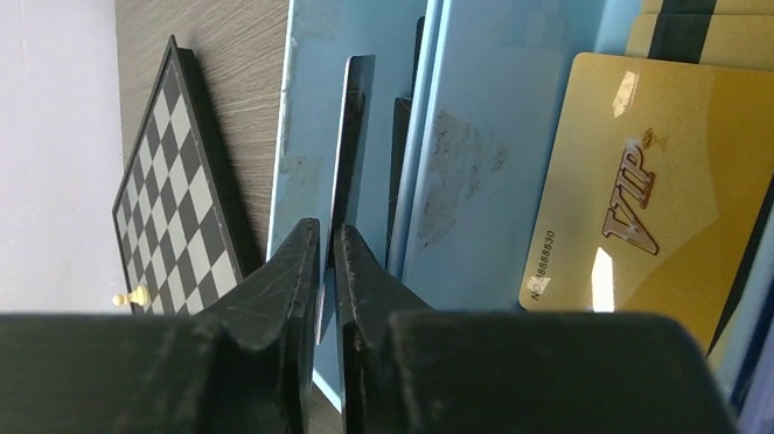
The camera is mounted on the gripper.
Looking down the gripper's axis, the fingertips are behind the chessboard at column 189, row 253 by 14 cm.
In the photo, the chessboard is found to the left of the gripper.
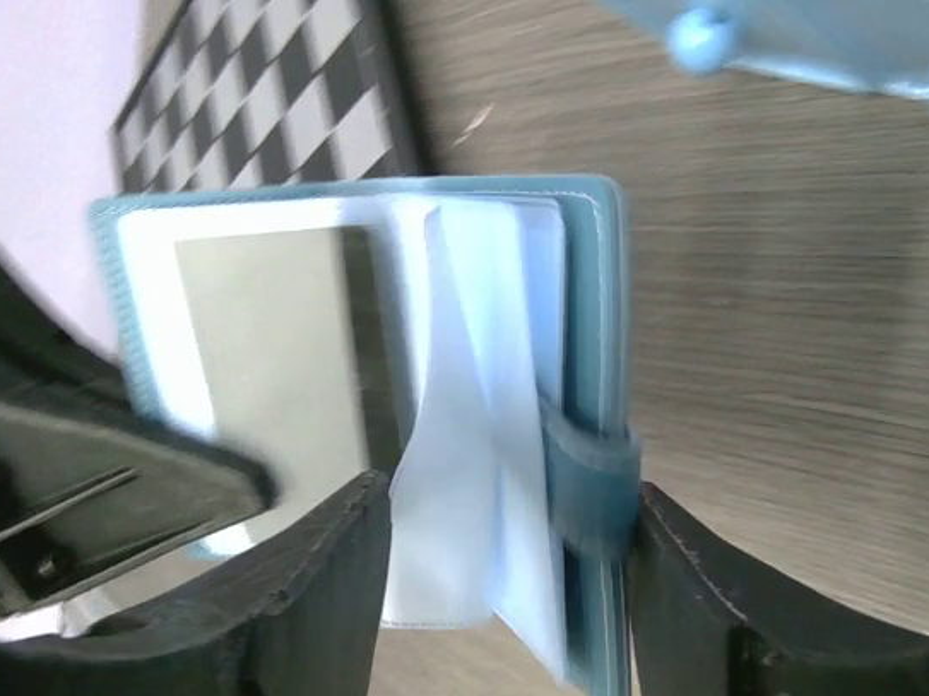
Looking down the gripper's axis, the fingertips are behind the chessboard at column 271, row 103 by 31 cm.
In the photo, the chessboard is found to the left of the gripper.
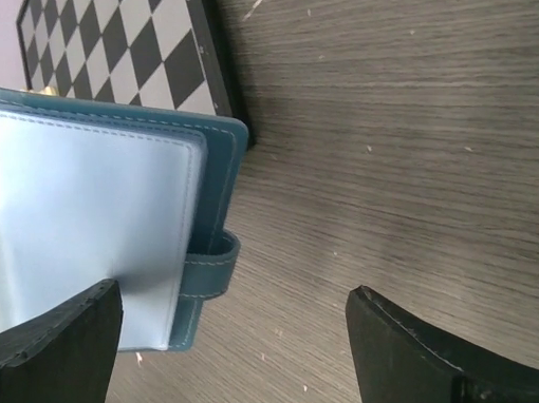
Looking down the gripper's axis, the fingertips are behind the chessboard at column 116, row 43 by 25 cm.
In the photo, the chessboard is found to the left of the gripper.
